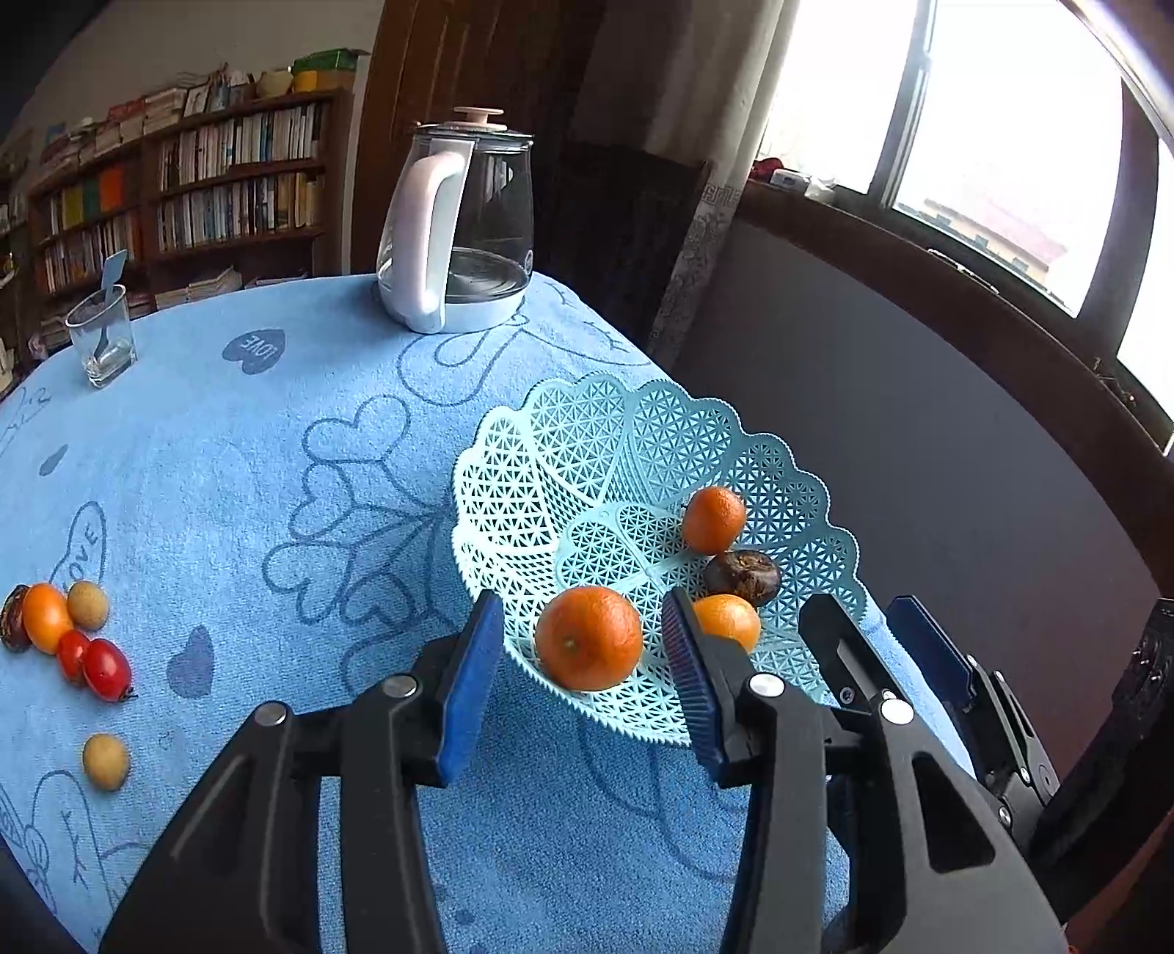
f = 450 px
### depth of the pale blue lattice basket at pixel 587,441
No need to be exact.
0.27 meters

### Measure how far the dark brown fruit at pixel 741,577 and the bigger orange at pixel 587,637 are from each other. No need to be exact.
0.11 meters

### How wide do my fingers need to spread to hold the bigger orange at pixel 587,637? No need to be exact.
0.03 meters

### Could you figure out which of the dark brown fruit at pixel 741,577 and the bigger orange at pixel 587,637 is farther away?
the dark brown fruit

